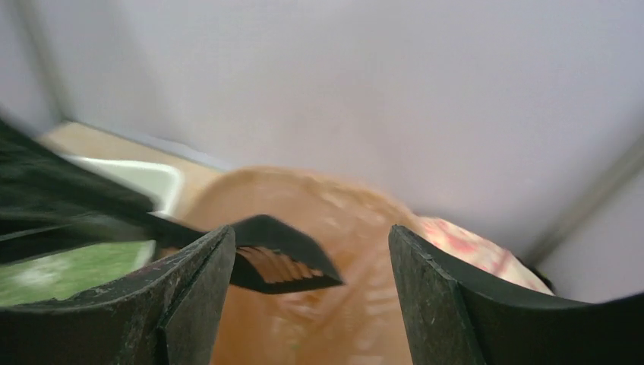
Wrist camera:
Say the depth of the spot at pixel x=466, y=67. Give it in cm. Approximately 55.3 cm.
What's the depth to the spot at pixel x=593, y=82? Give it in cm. Approximately 51.6 cm.
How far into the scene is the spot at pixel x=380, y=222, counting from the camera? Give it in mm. Approximately 377 mm.
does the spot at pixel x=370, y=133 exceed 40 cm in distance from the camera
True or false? True.
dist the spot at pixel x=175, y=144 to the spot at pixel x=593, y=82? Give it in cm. Approximately 87.3 cm.
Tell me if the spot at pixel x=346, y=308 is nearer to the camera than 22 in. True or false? True.
